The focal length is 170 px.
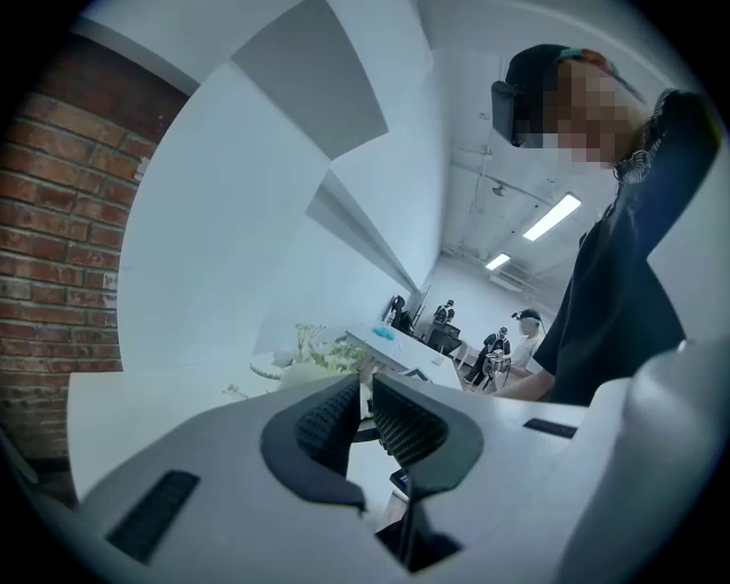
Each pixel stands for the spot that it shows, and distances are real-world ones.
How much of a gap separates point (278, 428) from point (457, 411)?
0.235 feet

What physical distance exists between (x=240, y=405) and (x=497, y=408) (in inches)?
4.46

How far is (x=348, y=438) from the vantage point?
8.6 cm

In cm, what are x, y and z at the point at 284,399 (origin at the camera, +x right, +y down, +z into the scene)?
(-3.9, 5.1, 6.8)

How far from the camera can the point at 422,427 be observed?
0.206ft

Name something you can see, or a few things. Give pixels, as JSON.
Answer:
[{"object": "brick wall", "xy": [57, 227]}]

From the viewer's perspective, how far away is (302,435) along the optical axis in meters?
0.06

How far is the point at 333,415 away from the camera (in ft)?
0.25

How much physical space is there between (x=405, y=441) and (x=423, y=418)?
0.03 metres

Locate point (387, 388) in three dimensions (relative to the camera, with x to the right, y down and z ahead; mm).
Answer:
(11, 54, 87)

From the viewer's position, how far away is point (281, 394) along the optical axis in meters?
0.07

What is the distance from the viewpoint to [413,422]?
0.07 meters

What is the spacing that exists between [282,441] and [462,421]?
2.63 inches

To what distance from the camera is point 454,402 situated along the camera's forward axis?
0.217 feet

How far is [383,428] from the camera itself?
3.54 inches
